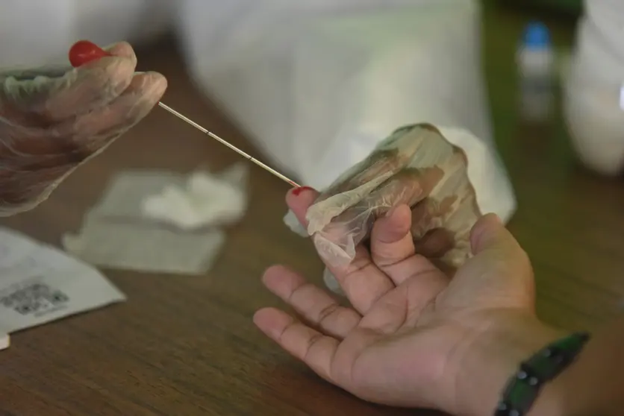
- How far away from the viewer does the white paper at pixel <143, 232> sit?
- ~76.8 centimetres.
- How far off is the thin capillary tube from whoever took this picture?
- ~60.0 centimetres.
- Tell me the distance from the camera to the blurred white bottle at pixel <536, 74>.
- ~96.2 centimetres.
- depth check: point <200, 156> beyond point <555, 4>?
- No.
